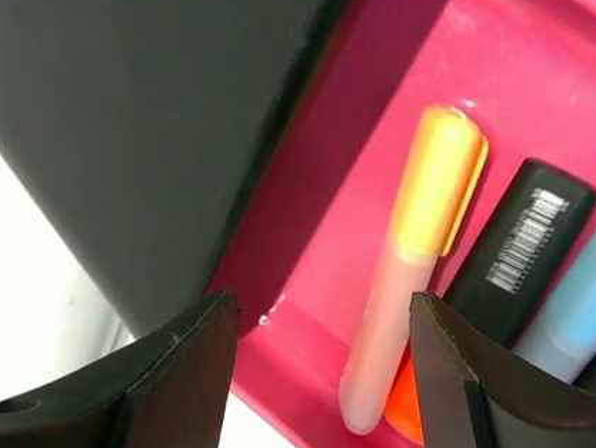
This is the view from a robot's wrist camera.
Question: Would point (343, 135) be farther from the viewpoint than point (280, 339)? Answer yes or no.
Answer: No

Question: If I'm looking through this camera, how far away is point (159, 269)? Tell me briefly.
Answer: Depth: 7.3 in.

Question: distance from camera to point (140, 305)? Tell me briefly.
Answer: 7.7 in, roughly.

Question: Are the camera and point (119, 40) less than 6 in apart? Answer yes or no.
Answer: No

Question: Is point (449, 46) more distant from the camera than 10 in? Answer yes or no.
Answer: No

Question: the depth at point (227, 232)? Tell me briefly.
Answer: 6.5 in, roughly.

